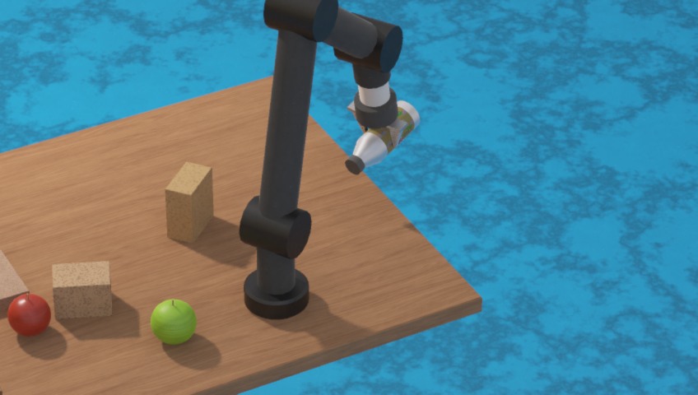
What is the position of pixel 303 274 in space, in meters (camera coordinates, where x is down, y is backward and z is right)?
(0.117, -3.740, -0.070)

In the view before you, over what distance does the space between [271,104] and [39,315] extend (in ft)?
1.540

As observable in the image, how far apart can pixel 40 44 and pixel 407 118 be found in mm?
1824

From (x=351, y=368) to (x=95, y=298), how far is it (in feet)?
3.393

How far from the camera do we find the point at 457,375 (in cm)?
461.3

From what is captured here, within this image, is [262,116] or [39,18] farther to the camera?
[39,18]

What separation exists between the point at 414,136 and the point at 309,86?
1718 millimetres

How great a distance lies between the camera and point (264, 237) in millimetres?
3628

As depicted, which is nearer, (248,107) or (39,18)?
(248,107)

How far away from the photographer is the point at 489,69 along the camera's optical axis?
5.476 m

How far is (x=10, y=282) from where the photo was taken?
3739 mm

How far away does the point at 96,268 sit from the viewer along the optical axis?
370.4 centimetres

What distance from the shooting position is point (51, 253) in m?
3.836

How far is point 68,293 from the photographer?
367.5cm

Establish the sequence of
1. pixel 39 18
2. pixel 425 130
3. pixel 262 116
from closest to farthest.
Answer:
pixel 262 116
pixel 425 130
pixel 39 18

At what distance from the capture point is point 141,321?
3699 millimetres

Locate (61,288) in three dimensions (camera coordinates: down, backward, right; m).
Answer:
(0.136, -3.668, -0.430)

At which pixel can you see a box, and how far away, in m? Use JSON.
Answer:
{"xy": [189, 202], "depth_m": 3.812}
